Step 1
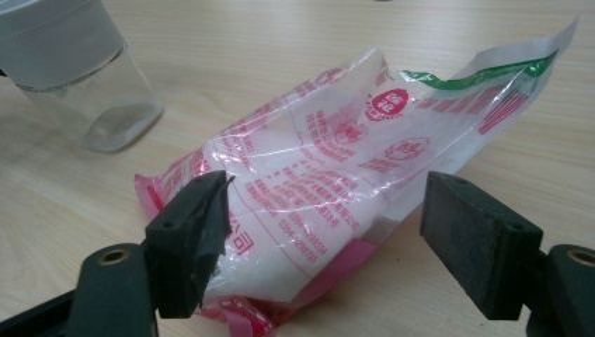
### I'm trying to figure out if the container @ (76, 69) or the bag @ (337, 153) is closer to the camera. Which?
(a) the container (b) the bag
b

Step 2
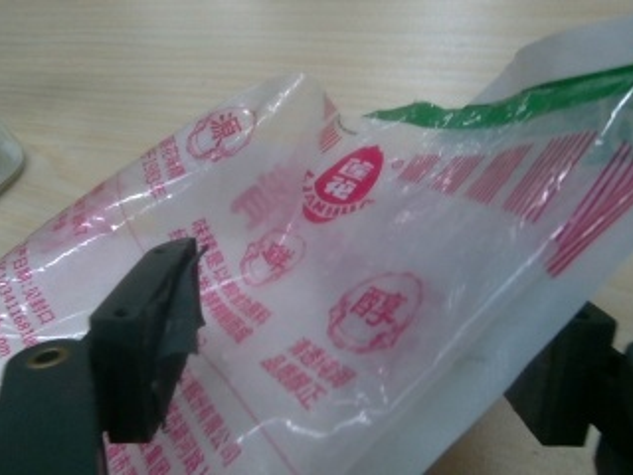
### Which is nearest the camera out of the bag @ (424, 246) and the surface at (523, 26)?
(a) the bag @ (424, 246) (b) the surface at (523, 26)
a

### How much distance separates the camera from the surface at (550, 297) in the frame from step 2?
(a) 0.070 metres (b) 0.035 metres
a

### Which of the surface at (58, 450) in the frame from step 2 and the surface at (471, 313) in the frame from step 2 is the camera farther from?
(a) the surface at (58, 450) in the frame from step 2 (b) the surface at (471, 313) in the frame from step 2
b

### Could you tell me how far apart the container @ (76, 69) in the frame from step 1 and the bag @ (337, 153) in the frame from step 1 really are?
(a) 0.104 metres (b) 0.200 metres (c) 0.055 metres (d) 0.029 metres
b

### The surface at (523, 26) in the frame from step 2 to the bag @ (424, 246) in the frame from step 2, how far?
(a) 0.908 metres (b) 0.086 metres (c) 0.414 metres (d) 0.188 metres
d

